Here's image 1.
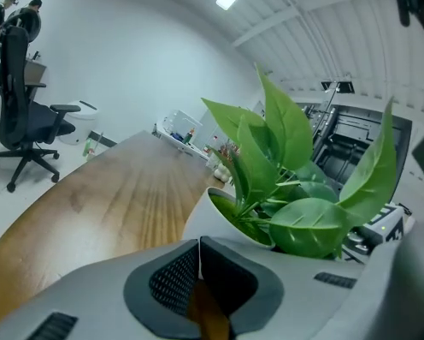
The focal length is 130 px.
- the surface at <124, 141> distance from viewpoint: 0.33 m
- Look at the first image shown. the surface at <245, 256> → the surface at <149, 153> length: 0.41 m
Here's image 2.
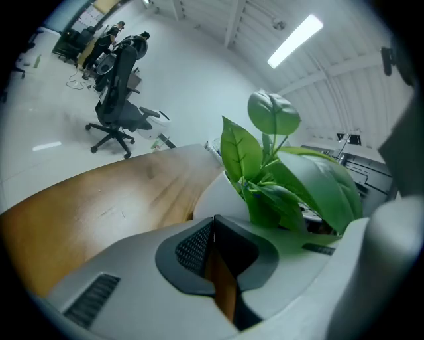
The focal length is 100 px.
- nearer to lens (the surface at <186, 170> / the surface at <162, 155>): the surface at <162, 155>
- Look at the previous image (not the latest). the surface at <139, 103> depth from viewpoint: 1.56 m
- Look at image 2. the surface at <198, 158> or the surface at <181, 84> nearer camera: the surface at <198, 158>
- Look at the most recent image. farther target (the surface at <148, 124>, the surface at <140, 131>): the surface at <140, 131>
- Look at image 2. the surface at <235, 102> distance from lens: 1.80 m
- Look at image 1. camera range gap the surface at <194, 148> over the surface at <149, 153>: 0.81 m
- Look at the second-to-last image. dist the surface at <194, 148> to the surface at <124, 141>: 0.88 m
